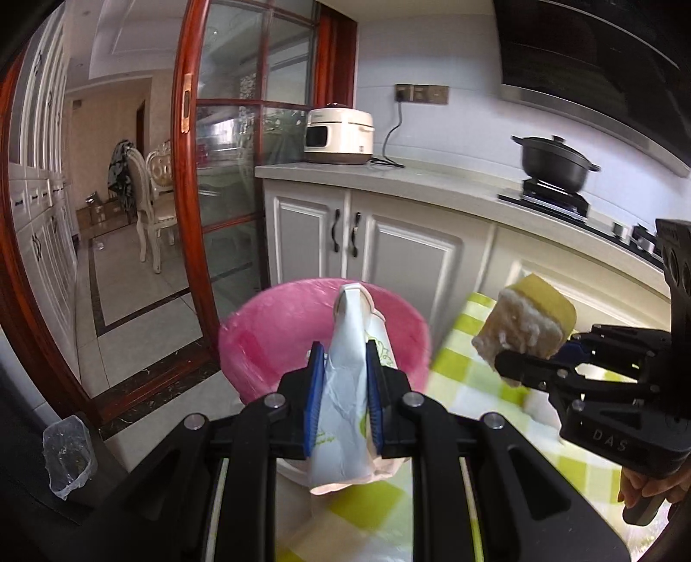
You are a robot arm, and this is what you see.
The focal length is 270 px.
> Depth reading at the spot at x=351, y=327 (centimeters)? Format: JSON
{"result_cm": 12}
> Please tell me the depth of the spot at x=356, y=475 as seen from the camera. Report lengths in centimeters. Format: JSON
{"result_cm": 7}
> Give me the range from the camera to the spot at x=479, y=186. Report lengths in centimeters. Format: JSON
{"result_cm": 64}
